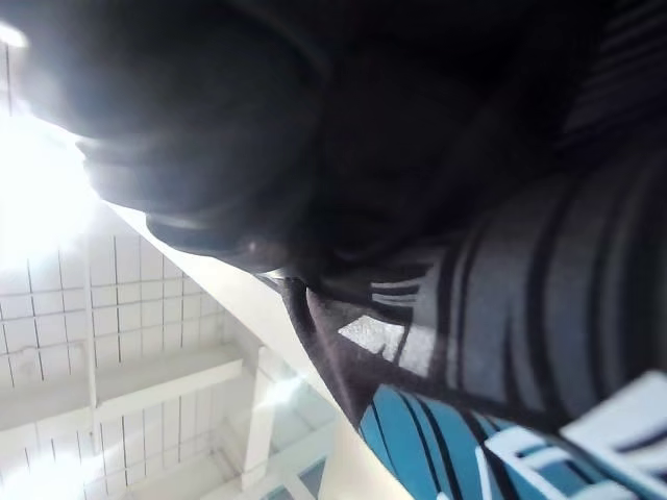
Looking through the camera, the spot at pixel [503, 355] is about five centimetres away.
Looking through the camera, the spot at pixel [437, 294] is about six centimetres away.
Looking through the camera, the spot at pixel [585, 199] is about five centimetres away.
